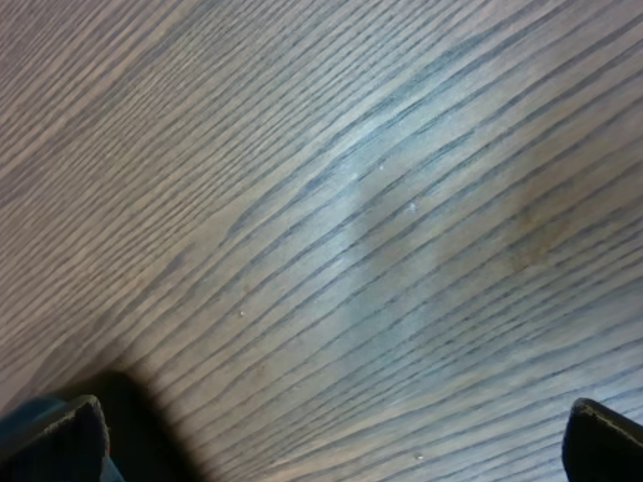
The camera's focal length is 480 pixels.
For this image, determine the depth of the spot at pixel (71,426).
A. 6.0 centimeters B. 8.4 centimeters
B
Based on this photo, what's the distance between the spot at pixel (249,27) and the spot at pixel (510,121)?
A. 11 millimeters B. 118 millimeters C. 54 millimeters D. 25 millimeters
B
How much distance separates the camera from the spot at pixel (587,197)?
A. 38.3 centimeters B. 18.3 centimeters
B
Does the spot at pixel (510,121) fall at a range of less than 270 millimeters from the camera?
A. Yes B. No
A
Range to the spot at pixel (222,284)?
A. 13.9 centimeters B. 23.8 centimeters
B
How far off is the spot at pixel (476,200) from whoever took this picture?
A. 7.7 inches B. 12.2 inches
A
